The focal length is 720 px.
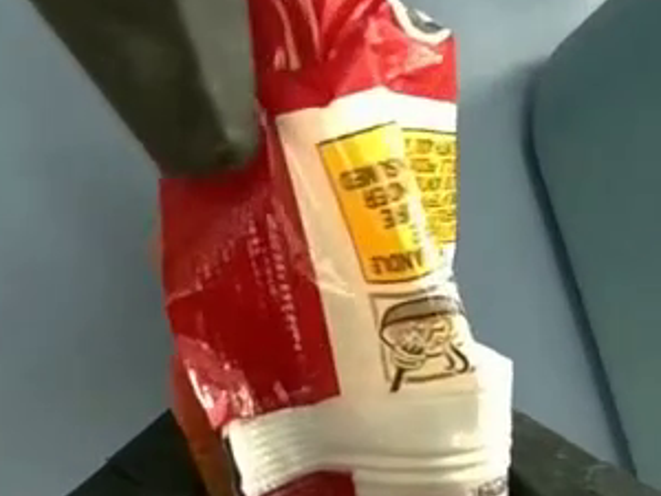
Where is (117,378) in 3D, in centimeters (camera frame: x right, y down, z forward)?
(-5.2, 3.1, 17.0)

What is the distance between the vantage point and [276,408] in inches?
2.68

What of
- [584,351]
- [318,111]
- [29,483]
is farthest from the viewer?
[584,351]

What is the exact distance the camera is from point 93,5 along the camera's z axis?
0.209 ft

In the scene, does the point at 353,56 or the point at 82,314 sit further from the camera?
the point at 82,314

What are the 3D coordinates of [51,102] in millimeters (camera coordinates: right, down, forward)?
(-70, -36, 178)

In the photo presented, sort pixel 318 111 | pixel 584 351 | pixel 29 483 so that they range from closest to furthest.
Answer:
1. pixel 318 111
2. pixel 29 483
3. pixel 584 351

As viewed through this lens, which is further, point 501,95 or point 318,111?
point 501,95

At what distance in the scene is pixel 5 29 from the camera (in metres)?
0.178

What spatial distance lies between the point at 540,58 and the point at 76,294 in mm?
177

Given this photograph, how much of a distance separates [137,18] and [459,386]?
43 millimetres

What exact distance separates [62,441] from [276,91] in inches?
4.95

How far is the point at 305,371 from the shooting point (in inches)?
2.66

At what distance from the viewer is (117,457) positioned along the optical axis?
0.075 m

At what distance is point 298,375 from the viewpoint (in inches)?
2.67

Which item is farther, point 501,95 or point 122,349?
point 501,95

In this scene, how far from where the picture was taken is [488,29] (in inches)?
9.83

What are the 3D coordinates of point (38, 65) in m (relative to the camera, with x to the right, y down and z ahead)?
(-0.074, -0.046, 0.179)

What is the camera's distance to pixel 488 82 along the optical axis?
0.801 ft

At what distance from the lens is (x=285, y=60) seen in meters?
0.066

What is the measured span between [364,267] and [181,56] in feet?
0.081
